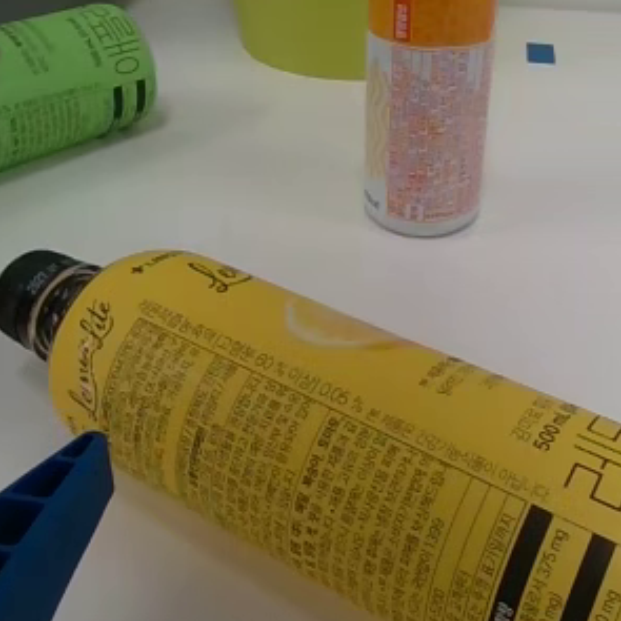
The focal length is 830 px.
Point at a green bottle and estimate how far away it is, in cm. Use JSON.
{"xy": [22, 91], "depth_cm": 36.8}
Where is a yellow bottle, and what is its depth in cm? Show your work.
Location: (365, 483)
Edge pixels: (279, 558), (372, 326)
Span in pixels = √((372 - 279)² + (558 - 326)²) = 250 px
Real span ≈ 5.9 cm
Distance from the camera = focal length · real span / span in pixels = 830 · 5.9 / 250 = 19.6 cm
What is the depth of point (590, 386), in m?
0.287
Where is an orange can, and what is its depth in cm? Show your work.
Location: (430, 70)
Edge pixels: (368, 65), (492, 68)
Span in pixels = √((492 - 368)² + (68 - 65)²) = 124 px
Real span ≈ 5.0 cm
Distance from the camera = focal length · real span / span in pixels = 830 · 5.0 / 124 = 33.5 cm
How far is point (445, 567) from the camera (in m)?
0.169
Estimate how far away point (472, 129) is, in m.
0.341
